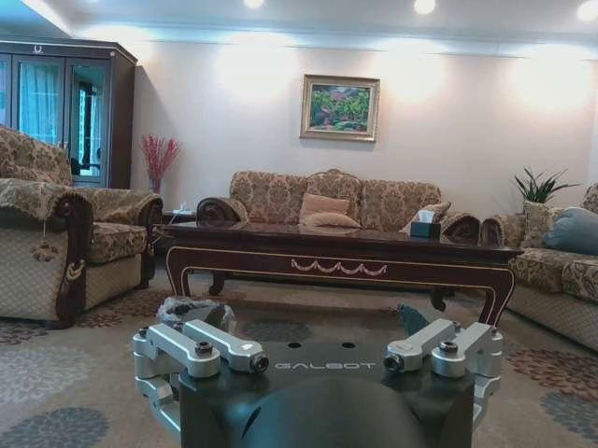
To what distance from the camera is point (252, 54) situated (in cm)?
386.8

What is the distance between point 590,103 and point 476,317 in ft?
9.80

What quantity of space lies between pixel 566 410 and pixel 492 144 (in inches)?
124.36

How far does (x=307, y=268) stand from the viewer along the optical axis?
1.77 m

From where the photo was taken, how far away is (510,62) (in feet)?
12.33

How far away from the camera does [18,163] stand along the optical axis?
2.09 meters

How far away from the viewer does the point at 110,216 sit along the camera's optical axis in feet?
7.81

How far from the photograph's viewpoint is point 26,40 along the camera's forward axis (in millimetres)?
3515

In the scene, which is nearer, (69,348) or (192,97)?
(69,348)

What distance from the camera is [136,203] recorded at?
95.36 inches

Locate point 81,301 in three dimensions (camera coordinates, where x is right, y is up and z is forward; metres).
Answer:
(-1.053, -0.369, 1.804)

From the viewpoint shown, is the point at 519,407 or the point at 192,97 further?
the point at 192,97

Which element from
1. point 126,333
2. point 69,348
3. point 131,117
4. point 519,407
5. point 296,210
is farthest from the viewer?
point 131,117

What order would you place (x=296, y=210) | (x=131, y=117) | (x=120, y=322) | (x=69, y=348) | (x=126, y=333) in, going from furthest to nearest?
(x=131, y=117), (x=296, y=210), (x=120, y=322), (x=126, y=333), (x=69, y=348)

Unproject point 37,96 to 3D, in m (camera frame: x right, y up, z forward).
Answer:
(-2.578, 1.314, 3.653)

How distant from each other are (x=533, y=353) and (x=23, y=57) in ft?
15.74

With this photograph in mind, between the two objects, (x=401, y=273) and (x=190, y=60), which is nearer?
(x=401, y=273)

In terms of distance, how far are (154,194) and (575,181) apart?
161.07 inches

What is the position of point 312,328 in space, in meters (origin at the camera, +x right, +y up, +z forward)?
(0.099, -0.545, 1.968)

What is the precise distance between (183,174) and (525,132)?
3.63 meters

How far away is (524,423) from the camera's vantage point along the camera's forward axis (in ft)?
3.81

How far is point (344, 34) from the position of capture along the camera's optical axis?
3.81 metres

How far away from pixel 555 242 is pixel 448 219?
826mm
